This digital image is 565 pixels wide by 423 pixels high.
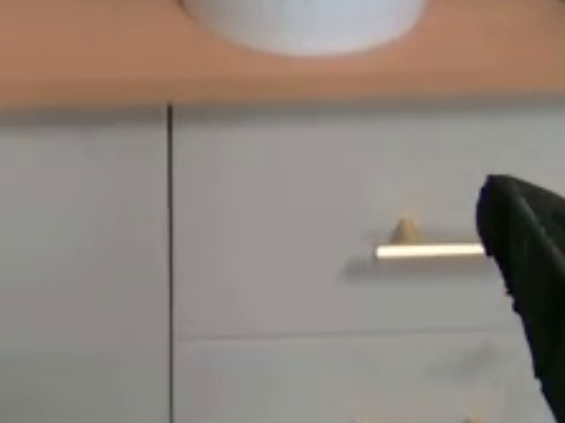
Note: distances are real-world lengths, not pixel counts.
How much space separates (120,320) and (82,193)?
0.123m

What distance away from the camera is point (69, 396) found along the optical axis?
24.62 inches

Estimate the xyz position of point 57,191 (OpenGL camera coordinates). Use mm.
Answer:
(-135, 12, -480)

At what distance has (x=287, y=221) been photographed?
527 mm

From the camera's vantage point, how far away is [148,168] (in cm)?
47.9

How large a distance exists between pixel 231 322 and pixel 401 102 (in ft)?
0.664

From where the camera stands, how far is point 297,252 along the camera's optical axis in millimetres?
546

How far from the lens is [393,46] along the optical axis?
461 mm

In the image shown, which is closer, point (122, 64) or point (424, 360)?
point (122, 64)

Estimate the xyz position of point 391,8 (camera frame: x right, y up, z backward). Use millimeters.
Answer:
(53, 105, -445)

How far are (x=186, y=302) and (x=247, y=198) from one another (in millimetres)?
101

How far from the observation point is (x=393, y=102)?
18.81 inches

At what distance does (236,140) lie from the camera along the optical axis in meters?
0.476

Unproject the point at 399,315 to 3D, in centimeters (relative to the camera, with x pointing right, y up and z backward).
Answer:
(7.8, -7.3, -60.7)

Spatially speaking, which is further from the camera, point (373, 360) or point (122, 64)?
point (373, 360)

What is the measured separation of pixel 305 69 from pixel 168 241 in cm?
15.1

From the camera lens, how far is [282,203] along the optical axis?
0.516 metres

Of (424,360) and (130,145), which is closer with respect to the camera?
(130,145)

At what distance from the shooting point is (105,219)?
1.643 ft

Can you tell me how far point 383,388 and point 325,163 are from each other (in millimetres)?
242

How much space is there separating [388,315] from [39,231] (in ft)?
0.834
